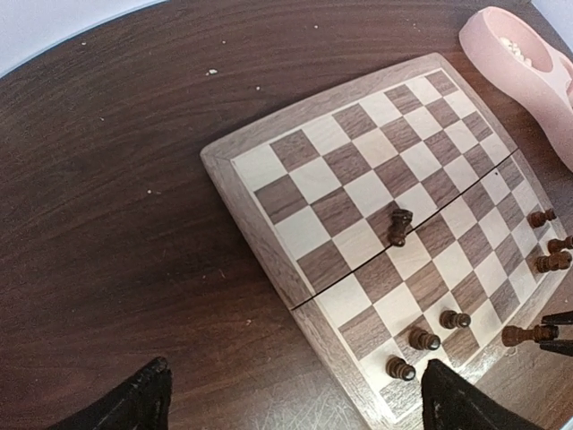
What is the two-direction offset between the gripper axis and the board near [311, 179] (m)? 0.010 m right, 0.023 m up.
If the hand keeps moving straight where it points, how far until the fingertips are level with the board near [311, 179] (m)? 0.161 m.
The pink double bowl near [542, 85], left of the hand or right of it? Right.
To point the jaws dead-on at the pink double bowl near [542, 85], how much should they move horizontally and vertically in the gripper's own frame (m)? 0.318 m right, 0.138 m up.
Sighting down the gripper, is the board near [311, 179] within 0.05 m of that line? Yes.
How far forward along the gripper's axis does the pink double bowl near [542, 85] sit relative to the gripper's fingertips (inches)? 10.3 in.
